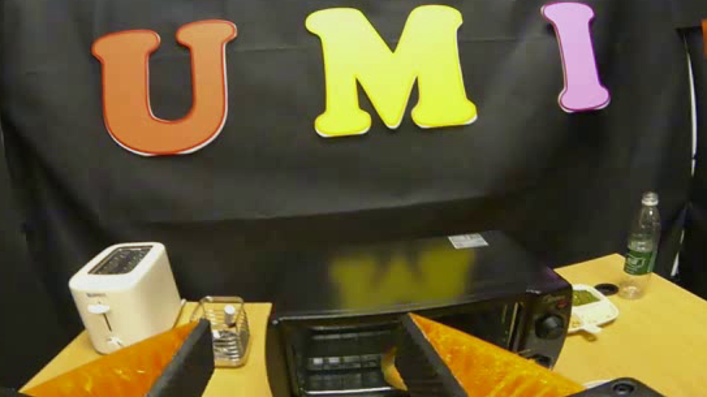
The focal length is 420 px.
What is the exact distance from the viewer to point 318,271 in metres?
0.49

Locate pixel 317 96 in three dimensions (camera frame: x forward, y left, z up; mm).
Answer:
(736, 65, 210)

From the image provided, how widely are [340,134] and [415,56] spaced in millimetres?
228

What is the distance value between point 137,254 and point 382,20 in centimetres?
66.2

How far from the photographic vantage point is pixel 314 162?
2.473 ft

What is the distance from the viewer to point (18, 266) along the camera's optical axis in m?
0.64

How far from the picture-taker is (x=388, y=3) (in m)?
0.73

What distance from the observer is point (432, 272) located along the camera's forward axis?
463 millimetres

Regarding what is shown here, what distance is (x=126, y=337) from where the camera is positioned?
502mm

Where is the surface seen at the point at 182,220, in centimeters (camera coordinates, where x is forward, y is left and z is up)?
(74.1, 32.0, -5.4)

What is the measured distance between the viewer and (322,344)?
1.682 ft

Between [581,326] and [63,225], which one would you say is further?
[63,225]

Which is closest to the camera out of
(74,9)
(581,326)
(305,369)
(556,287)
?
(556,287)

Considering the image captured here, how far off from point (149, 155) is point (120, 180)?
8.4cm

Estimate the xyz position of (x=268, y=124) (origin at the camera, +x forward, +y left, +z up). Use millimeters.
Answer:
(732, 154, 152)

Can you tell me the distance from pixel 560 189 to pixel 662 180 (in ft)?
1.10

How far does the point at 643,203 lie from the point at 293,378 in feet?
1.95

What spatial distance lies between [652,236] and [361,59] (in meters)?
0.64

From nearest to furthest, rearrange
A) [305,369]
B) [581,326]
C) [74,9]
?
[305,369] → [581,326] → [74,9]

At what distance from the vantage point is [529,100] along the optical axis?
78.9cm

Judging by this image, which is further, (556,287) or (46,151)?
(46,151)

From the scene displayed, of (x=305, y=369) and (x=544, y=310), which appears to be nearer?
(x=544, y=310)

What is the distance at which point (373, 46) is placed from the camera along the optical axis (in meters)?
0.73
